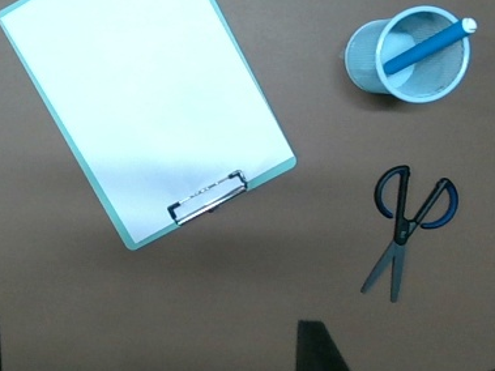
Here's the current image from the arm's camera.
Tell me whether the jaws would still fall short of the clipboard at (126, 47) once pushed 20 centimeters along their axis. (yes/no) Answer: Yes
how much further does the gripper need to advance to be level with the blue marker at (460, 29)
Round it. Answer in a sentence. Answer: The axial distance from the jaws to the blue marker at (460, 29) is 30 centimeters.
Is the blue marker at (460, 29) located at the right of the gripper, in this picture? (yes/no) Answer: Yes
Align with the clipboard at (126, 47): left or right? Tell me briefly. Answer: The clipboard at (126, 47) is positioned to the gripper's left.
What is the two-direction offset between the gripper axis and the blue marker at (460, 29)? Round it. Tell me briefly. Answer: The gripper should go 26 centimeters right and 13 centimeters up.
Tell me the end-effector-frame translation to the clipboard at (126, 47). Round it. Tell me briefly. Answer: Move 5 centimeters left, 12 centimeters up and 42 centimeters forward.
